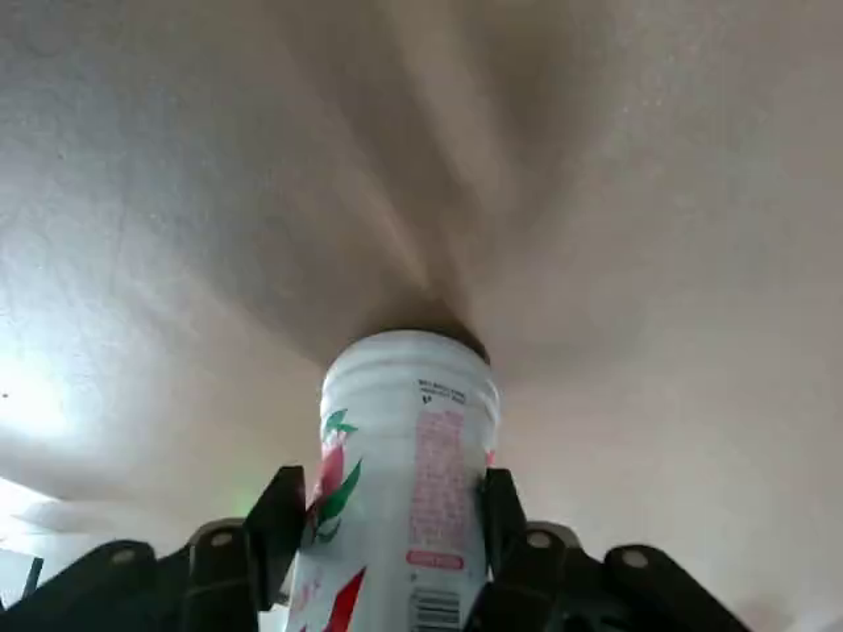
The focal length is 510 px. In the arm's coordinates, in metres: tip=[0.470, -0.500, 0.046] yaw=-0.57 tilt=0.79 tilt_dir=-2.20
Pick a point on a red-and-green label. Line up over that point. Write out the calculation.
Red-and-green label: at (418, 489)
Where the gripper would land: (411, 347)
Gap right in the picture ~ 0.007 m
Gap up in the picture ~ 0.021 m (measured parallel to the ground, though from here the point appears below the landing spot)
Picture right, in the arm's axes = (cos(yaw), sin(yaw)) = (cos(-0.57), sin(-0.57)) = (0.842, -0.540)
Picture up, in the arm's axes = (-sin(yaw), cos(yaw)) = (0.540, 0.842)
Move = gap right * picture right + gap up * picture up = 0.007 * (0.842, -0.540) + 0.021 * (0.540, 0.842) = (0.017, 0.014) m
New position = tip + move = (0.470, -0.500) + (0.017, 0.014) = (0.487, -0.486) m
Distance to move = sqrt(0.017**2 + 0.014**2) = 0.022 m
Already lined up (within 0.02 m)? 0.022 >= 0.02, so no
